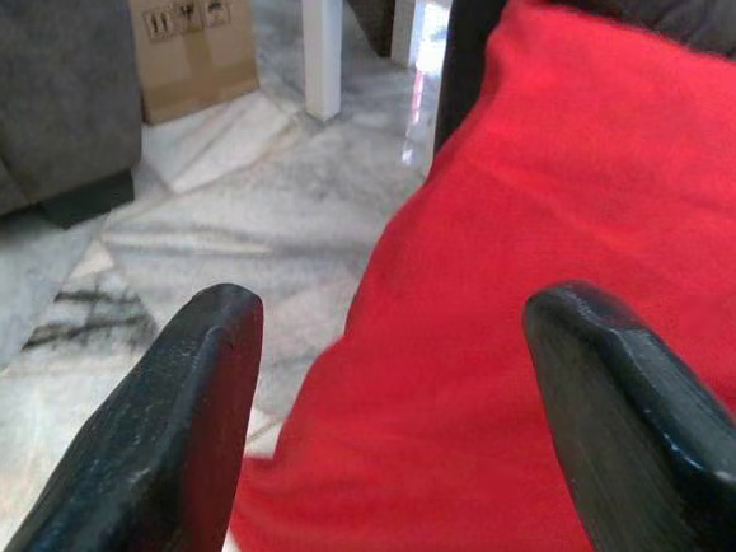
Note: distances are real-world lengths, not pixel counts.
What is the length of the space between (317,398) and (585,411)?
326mm

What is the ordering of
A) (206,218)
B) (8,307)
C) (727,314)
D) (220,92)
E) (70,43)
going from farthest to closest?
(220,92) > (206,218) > (8,307) > (70,43) > (727,314)

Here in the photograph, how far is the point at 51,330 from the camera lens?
658 millimetres

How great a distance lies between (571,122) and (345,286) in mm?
496

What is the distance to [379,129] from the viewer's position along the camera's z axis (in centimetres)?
94.2

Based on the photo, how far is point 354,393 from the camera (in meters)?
0.356

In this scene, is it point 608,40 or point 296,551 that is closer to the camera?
point 608,40

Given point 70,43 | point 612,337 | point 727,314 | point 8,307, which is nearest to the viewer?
point 612,337

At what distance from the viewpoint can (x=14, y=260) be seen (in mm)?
722

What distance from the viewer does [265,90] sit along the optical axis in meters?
0.994

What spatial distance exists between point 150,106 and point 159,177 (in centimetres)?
14.5

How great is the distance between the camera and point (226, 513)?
3.15 inches

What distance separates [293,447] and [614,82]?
0.336m

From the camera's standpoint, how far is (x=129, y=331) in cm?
66.7

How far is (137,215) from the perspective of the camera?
78.7 cm

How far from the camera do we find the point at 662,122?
244mm

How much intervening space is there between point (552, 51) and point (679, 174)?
0.331ft

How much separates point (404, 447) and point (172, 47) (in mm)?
790

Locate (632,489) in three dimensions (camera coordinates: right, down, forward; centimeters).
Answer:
(3.4, 2.8, 6.6)

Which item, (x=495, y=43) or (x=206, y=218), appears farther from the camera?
(x=206, y=218)

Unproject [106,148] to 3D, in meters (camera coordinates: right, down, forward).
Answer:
(-0.360, -0.175, 0.693)

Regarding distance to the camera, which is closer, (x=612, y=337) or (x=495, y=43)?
(x=612, y=337)

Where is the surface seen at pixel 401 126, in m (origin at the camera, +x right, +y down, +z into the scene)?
(0.061, -0.277, 0.952)
